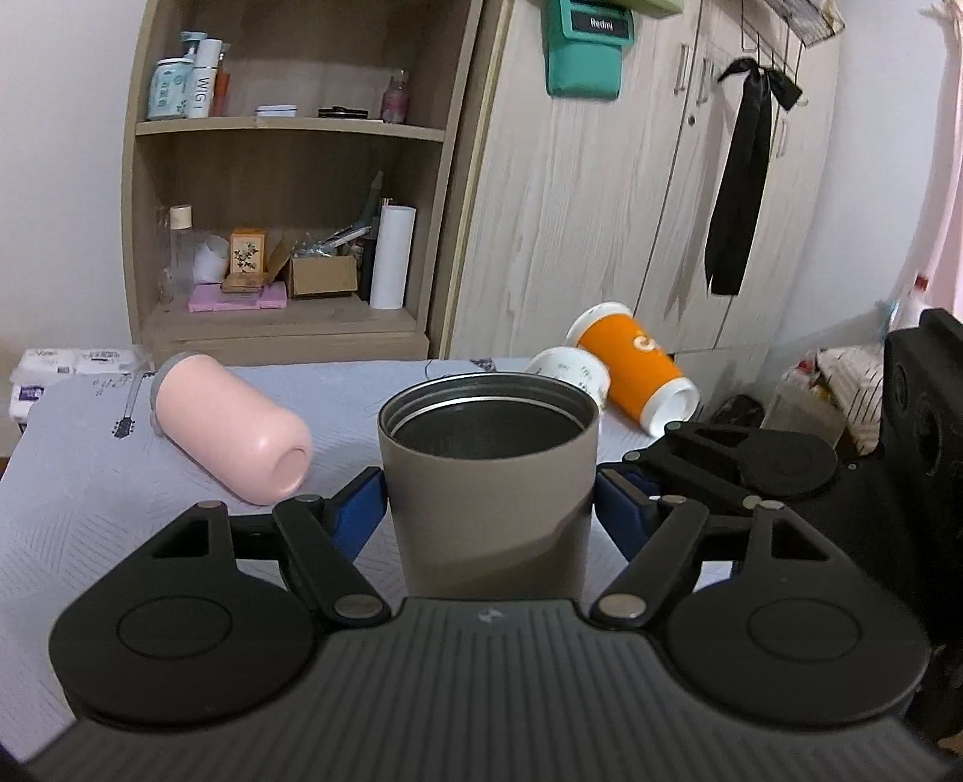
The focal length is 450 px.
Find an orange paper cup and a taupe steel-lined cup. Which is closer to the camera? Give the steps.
Orange paper cup: at (638, 367), depth ≈ 39.7 cm
Taupe steel-lined cup: at (489, 482), depth ≈ 11.0 cm
Comparison: 11.0 < 39.7
Closer to the camera: taupe steel-lined cup
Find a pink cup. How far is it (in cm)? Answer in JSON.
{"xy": [232, 427], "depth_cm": 21.4}
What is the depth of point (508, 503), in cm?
11.2
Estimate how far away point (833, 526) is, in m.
0.104
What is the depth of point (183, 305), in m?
0.625
